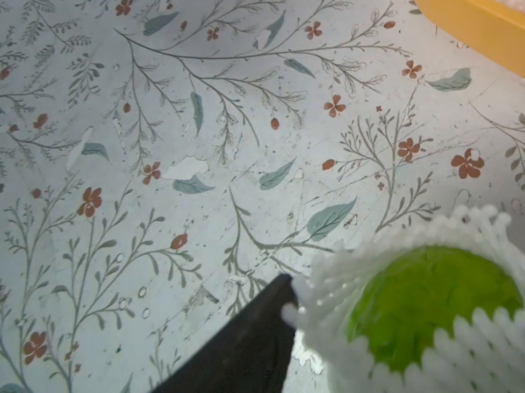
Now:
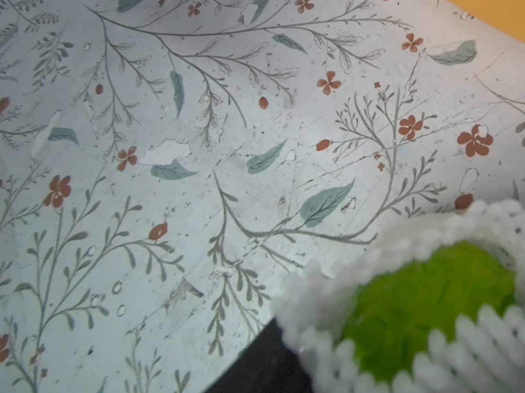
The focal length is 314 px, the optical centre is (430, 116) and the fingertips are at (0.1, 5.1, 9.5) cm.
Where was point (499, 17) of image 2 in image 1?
[491, 49]
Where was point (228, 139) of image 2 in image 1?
[242, 157]
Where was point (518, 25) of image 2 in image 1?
[507, 58]
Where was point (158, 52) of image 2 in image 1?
[180, 73]
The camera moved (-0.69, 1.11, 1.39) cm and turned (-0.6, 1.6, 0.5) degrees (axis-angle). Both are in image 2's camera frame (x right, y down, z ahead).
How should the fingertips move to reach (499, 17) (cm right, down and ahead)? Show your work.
In image 1: (491, 49)
Lens distortion: small
Without the rotation = (491, 49) rotated by (0.6, -1.6, -0.5) degrees = (481, 45)
Shift in y = 45 − 17 = 28 px
Pixels from centre = 45 − 116 = -71 px
Depth = (focal length × move down − pixels from centre × move ahead) / shift = (314 × 1.11 − (-71) × 1.39) / 28 = (348.54 − (-98.69)) / 28 = 447.23 / 28 = 16.0 cm
Right of the camera ≈ 3.5 cm
Down from the camera ≈ -4.7 cm
From the fingertips = (right, down, depth) − fingertips = (3.5, -4.7, 16.0) − (0.1, 5.1, 9.5) = (3.4, -9.8, 6.5) cm
If I closed now, would that point be between the fingertips? no
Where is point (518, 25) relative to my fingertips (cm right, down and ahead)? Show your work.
In image 1: (507, 58)
Lens distortion: small
Without the rotation = (507, 58) rotated by (0.6, -1.6, -0.5) degrees = (497, 54)
Shift in y = 54 − 25 = 29 px
Pixels from centre = 54 − 116 = -62 px
Depth = (focal length × move down − pixels from centre × move ahead) / shift = (314 × 1.11 − (-62) × 1.39) / 29 = (348.54 − (-86.18)) / 29 = 434.72 / 29 = 15.0 cm
Right of the camera ≈ 4.2 cm
Down from the camera ≈ -4.1 cm
From the fingertips = (right, down, depth) − fingertips = (4.2, -4.1, 15.0) − (0.1, 5.1, 9.5) = (4.1, -9.2, 5.5) cm
If I closed now, would that point be between the fingertips? no
